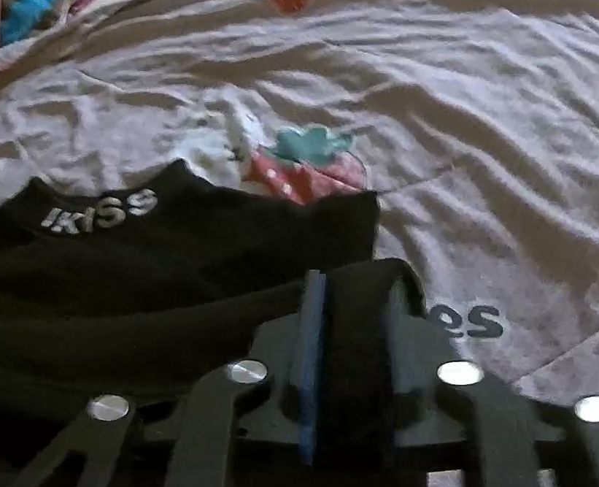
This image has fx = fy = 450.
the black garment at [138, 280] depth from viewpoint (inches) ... 9.4
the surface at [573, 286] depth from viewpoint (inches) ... 7.0
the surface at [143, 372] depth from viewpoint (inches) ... 6.6
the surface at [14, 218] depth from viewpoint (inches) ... 11.5
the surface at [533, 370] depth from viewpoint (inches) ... 6.5
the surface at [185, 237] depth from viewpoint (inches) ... 9.9
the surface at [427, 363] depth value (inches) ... 3.3
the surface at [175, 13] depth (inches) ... 17.3
